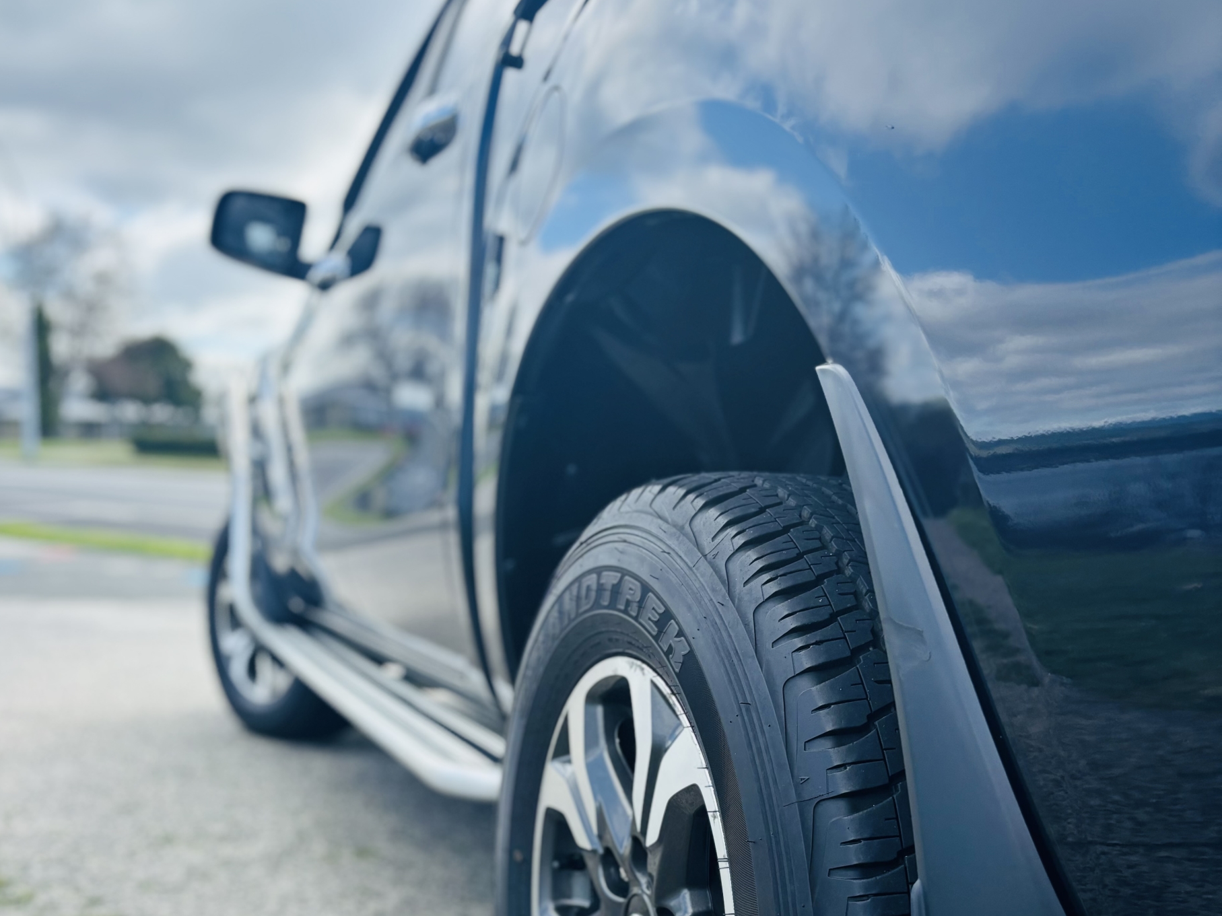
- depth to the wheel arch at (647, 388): 2.01 m
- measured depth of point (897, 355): 1.41 m
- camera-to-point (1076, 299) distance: 1.30 m
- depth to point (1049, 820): 1.35 m
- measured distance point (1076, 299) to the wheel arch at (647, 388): 0.74 m
